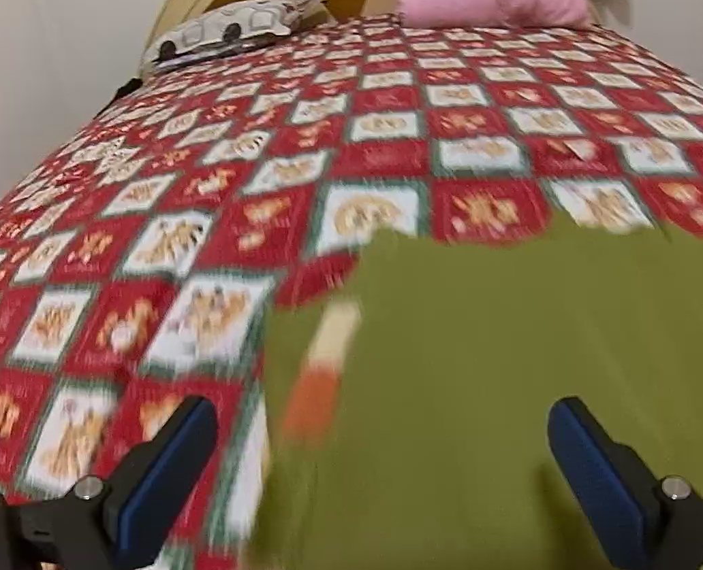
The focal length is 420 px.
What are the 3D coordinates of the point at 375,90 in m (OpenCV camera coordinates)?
(0.032, -0.279, 0.555)

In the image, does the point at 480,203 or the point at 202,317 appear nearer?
the point at 202,317

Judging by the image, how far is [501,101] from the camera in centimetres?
47.4

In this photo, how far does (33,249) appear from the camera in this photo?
0.407m

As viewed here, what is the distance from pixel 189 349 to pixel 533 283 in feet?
0.687

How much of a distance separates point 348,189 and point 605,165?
0.791 feet

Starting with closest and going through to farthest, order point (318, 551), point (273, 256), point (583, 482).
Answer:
point (583, 482), point (318, 551), point (273, 256)

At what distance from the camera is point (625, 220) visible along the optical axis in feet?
0.882

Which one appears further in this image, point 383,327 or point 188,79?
point 188,79

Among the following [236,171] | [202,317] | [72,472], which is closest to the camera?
[72,472]

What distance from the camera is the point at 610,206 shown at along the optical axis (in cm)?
28.5

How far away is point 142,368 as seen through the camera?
0.783 feet

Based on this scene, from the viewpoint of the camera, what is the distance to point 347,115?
49.8 centimetres

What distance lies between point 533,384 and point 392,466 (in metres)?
0.073

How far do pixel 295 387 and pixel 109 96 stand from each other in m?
2.050

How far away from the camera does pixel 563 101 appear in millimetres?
461

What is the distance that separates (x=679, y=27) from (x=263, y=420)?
2.074 m

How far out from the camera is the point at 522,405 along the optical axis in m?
0.166

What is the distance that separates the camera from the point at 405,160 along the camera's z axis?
1.224ft

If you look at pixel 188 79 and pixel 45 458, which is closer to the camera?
pixel 45 458

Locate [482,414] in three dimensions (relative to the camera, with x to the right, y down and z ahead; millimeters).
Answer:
(56, 56, 167)

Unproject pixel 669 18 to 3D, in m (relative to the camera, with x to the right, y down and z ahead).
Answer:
(1.328, -1.147, 1.111)

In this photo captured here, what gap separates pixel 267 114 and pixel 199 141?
10.7 centimetres
